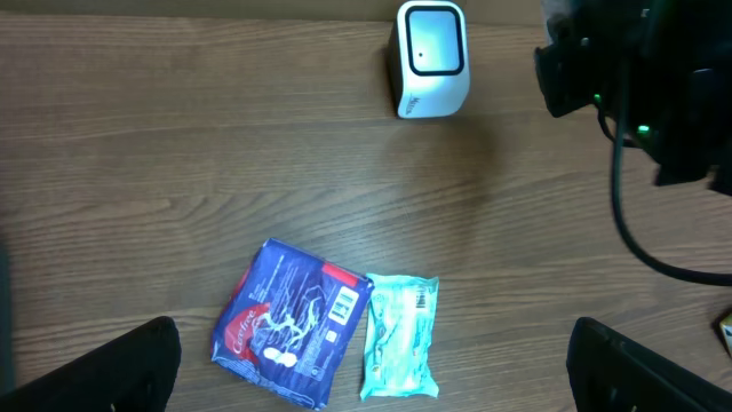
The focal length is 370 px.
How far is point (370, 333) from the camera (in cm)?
40.1
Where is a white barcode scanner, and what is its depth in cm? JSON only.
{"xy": [428, 41], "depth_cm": 44.9}
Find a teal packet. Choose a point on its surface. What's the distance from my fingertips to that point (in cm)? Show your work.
Where the fingertips would meet: at (364, 338), depth ~ 9.5 cm
Teal packet: at (403, 307), depth ~ 39.9 cm
Forward = object depth - fingertip depth = 39.9 - 9.5 = 30.4 cm
Right of the fingertips ~ 3.9 cm
Down from the fingertips ~ 7.4 cm
Total distance = sqrt(forward**2 + right**2 + down**2) = sqrt(30.4**2 + 3.9**2 + 7.4**2) = 31.5 cm
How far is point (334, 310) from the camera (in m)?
0.354
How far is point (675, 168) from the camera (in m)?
0.216
